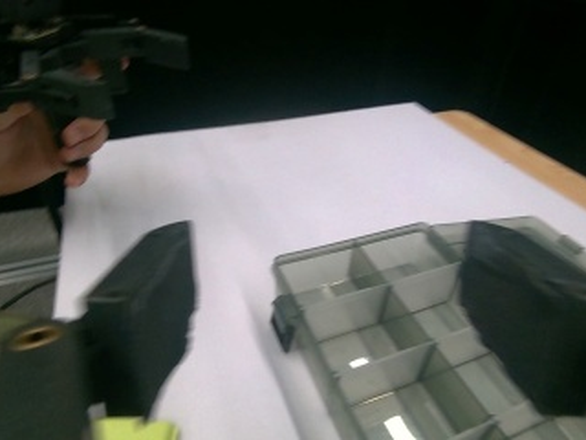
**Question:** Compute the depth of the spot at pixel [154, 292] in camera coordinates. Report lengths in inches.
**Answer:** 2.7

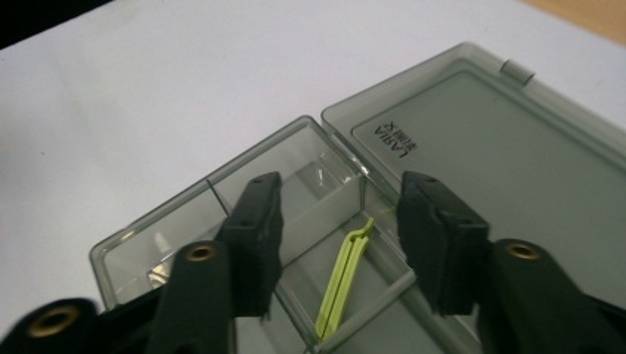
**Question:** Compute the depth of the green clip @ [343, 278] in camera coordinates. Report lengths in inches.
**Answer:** 6.5

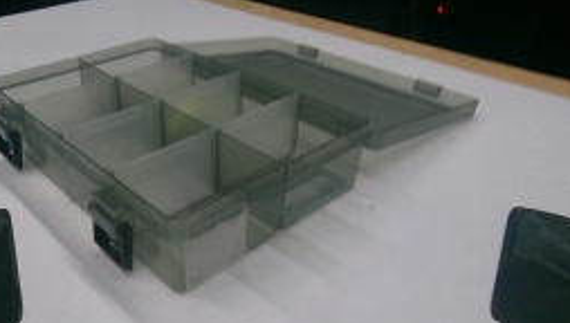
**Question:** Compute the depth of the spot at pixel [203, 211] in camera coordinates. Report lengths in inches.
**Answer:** 7.3

